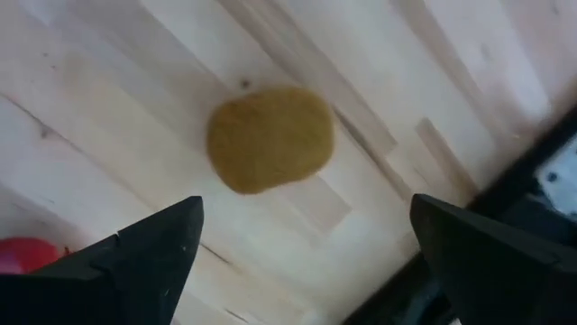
[request] What is the two-direction offset between the gripper axis and the brown-green kiwi at (269, 138)? No need to be exact. Use a full sentence.
[reply] Lining up the fingers on the brown-green kiwi at (269, 138) means moving them 0.02 m left and 0.01 m up.
[request] How far ahead of your fingertips is the brown-green kiwi at (269, 138), counting only the way the gripper faces? No need to be exact. Use a full sentence.
[reply] The brown-green kiwi at (269, 138) lies ahead of the gripper tips, along the gripper axis, by 0.04 m.
